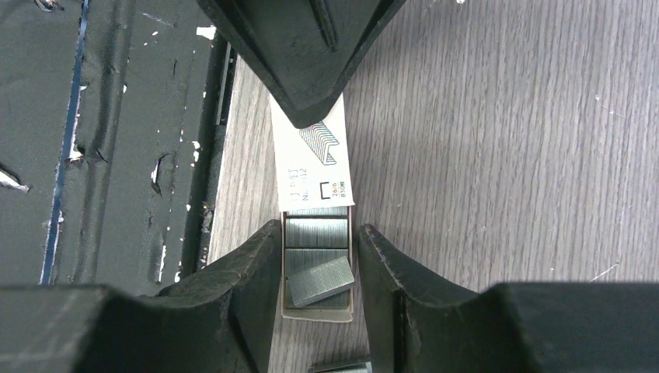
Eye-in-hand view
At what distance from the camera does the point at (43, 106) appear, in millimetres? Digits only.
151

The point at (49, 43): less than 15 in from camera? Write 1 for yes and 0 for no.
1

